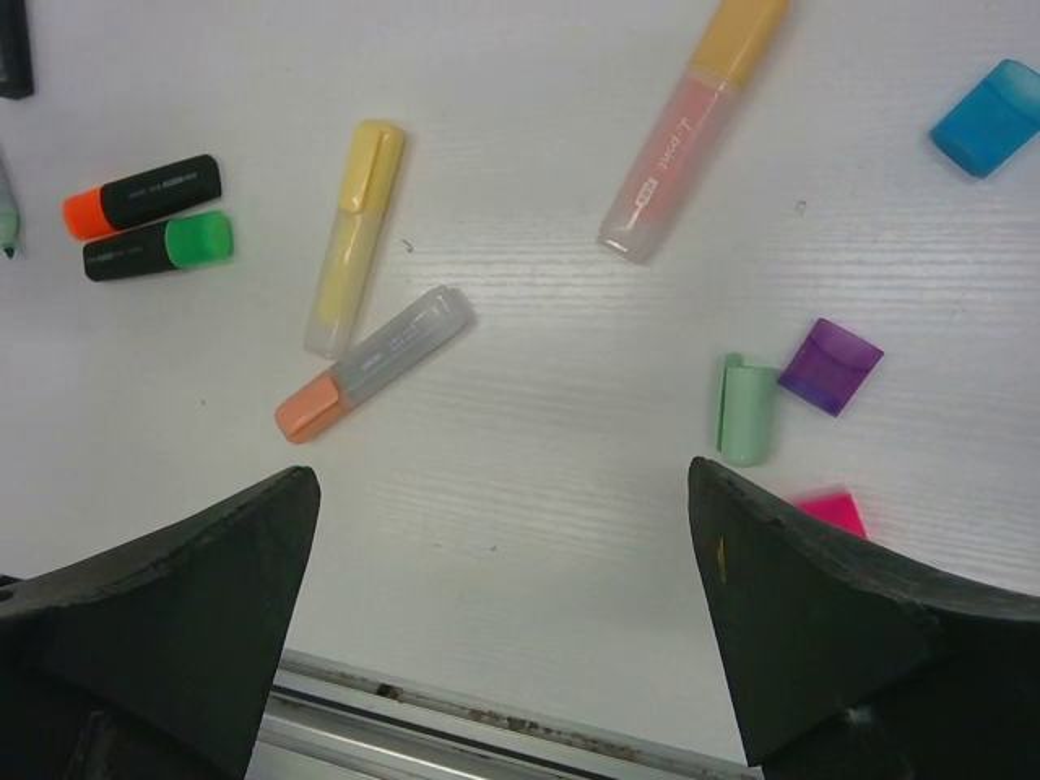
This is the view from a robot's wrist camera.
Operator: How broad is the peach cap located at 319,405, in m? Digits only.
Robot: 0.023
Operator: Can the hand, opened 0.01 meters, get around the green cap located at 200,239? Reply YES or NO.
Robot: NO
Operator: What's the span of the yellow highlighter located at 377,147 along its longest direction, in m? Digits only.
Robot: 0.118
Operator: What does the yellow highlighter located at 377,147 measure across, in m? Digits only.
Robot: 0.022
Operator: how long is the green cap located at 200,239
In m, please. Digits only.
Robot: 0.037
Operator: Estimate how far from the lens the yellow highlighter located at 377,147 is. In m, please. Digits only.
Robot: 0.299
